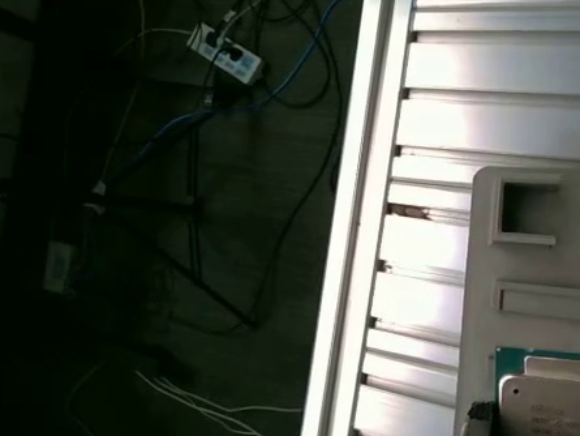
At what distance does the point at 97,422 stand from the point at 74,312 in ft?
0.860

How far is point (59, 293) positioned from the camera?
1.262 m

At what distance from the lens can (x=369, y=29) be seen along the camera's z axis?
0.988 feet

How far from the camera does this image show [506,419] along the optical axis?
0.480ft

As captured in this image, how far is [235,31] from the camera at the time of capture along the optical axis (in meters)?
1.108

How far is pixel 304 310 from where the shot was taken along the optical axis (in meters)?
1.006

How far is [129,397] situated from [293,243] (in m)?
0.530

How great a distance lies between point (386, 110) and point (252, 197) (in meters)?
0.784

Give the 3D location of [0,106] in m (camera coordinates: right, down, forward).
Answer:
(-0.718, -0.276, 1.278)

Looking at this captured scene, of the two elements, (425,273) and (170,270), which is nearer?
(425,273)

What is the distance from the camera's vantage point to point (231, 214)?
1.081 metres

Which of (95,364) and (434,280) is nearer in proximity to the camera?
(434,280)

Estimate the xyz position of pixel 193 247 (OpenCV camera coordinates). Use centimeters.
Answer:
(-20.7, 6.3, 111.0)

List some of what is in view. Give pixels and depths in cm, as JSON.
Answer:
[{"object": "floor", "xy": [72, 231], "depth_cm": 126.6}]

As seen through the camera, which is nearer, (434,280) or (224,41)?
(434,280)

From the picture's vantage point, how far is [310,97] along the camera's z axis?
1.034 meters

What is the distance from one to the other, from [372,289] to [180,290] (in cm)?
89.3

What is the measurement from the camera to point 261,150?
1.068 m
